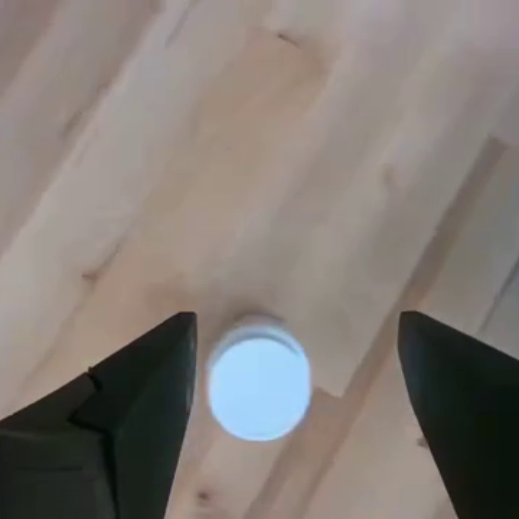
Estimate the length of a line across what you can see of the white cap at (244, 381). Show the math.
True size ≈ 3.5 cm
Opposite edges: (208, 381), (310, 381)
Size in pixels = 310 − 208 = 102 px
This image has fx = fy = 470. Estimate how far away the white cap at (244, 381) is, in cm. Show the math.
Distance from the camera = focal length × true size / size in pixels = 470 × 3.5 / 102 = 16.1 cm
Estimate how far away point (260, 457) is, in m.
0.227
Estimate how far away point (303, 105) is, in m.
0.238
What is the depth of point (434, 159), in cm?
23.8
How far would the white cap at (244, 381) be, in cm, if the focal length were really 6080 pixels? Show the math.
Distance from the camera = focal length × true size / size in pixels = 6080 × 3.5 / 102 = 208.6 cm
